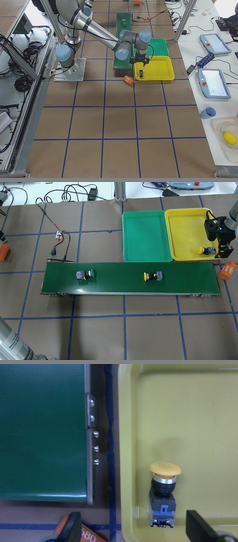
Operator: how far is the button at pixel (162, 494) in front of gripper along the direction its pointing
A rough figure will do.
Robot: Around 0.05 meters to go.
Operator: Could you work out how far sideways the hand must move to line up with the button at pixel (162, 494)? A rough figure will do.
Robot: Looks like 0.04 meters to the right.
